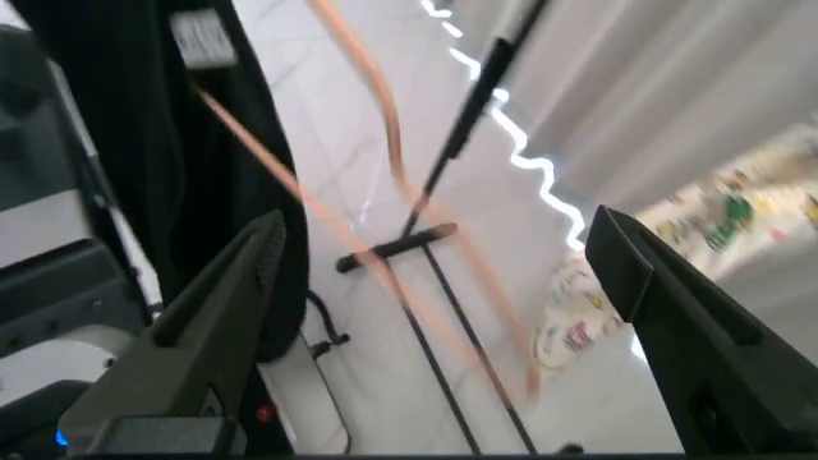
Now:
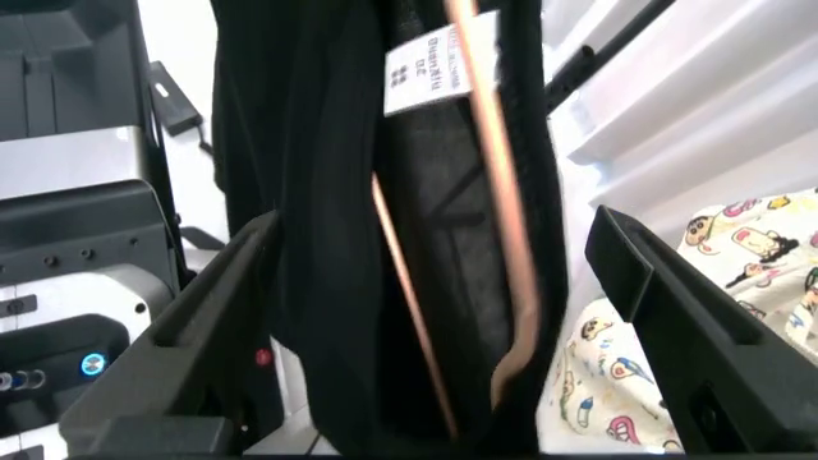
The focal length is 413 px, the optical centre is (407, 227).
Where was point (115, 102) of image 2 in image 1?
[51, 171]
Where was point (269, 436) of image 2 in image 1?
out of view
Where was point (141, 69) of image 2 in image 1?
[72, 137]
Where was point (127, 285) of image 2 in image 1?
[93, 343]
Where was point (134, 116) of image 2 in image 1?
[71, 180]
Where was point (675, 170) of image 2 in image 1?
[619, 138]
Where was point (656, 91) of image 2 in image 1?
[581, 71]
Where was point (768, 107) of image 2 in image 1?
[681, 61]
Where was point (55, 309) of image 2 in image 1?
[23, 385]
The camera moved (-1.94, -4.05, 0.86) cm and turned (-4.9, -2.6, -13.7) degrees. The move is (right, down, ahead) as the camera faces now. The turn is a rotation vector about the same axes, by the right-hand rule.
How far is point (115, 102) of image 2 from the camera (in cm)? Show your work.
In image 1: (51, 171)
Lens distortion: small
Without the rotation = (51, 171) rotated by (4.9, 2.6, 13.7) degrees = (101, 57)
Shift in y = 57 - 102 = -45 px
Pixels from centre = 57 - 227 = -170 px
Depth = (focal length · move down - pixels from centre · move ahead) / shift = (413 · (-4.05) - (-170) · 0.86) / (-45) = (-1672.65 - (-146.2)) / (-45) = -1526.45 / (-45) = 33.9 cm
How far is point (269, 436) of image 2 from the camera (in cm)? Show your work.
In image 1: out of view, so can't triangulate
Depth ≈ 75.2 cm
